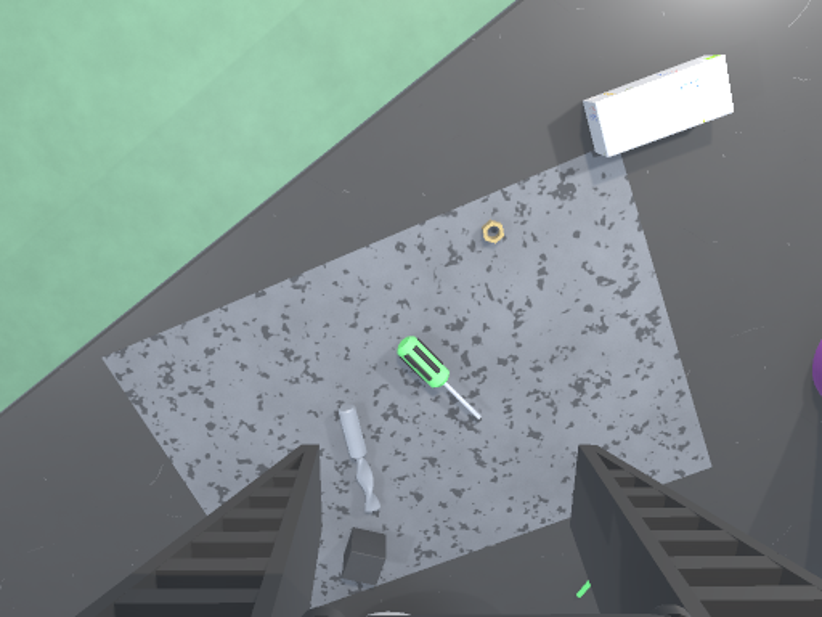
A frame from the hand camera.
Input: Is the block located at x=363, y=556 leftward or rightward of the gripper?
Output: left
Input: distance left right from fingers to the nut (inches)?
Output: right by 2.1
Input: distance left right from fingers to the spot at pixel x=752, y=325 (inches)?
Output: right by 9.5
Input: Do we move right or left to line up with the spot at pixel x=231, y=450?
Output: left
